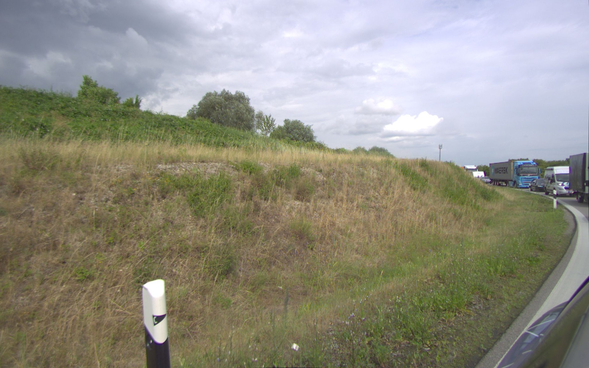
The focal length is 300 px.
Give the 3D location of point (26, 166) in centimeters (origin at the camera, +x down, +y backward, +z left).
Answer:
(-24, -550, 477)

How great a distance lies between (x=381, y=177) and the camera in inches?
507

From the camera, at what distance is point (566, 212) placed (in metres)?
13.7

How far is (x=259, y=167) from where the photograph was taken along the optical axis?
27.7 feet

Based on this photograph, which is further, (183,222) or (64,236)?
(183,222)

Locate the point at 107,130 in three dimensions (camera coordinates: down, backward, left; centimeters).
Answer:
(-202, -1282, 770)

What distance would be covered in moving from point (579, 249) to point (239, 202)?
7.48 meters

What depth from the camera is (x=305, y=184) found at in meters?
8.61

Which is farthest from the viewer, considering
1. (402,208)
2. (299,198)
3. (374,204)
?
(402,208)

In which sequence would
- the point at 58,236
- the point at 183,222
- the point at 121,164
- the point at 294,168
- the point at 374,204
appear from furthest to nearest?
1. the point at 374,204
2. the point at 294,168
3. the point at 121,164
4. the point at 183,222
5. the point at 58,236

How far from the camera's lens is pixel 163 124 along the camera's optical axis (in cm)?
2089

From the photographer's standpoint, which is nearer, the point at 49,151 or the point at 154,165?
the point at 49,151

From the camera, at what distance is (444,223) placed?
11.0m

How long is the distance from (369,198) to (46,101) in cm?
1838

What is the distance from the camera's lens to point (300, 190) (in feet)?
27.5

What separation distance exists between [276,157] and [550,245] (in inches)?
307

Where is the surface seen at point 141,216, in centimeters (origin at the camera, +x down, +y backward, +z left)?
(62, -548, 268)

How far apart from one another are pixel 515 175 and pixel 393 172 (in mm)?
43266

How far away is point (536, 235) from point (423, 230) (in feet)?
9.08

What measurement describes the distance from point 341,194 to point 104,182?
21.1 feet

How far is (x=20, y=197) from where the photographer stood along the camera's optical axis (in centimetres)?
480

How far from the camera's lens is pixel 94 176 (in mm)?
5667

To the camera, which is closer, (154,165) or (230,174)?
(154,165)
